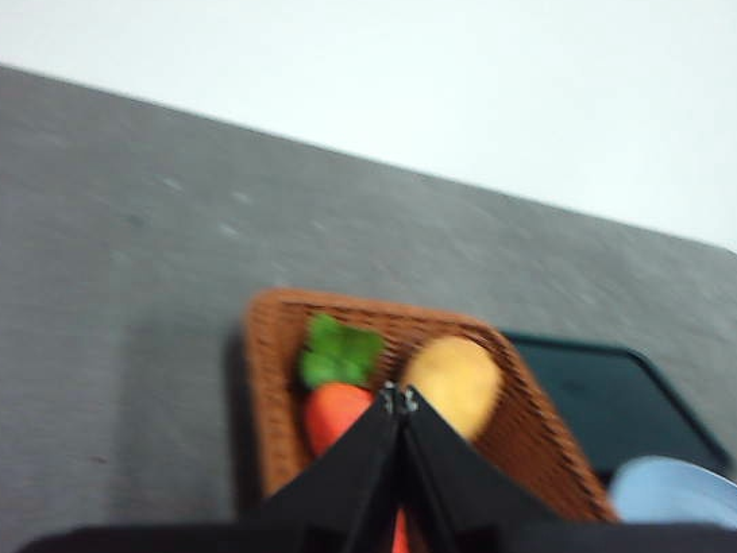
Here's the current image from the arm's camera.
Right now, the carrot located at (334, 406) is 21.5 centimeters from the gripper tips.
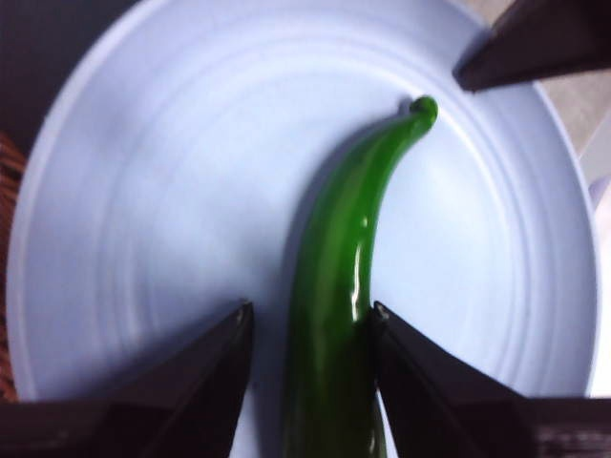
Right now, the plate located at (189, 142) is 6.5 centimeters from the gripper tips.
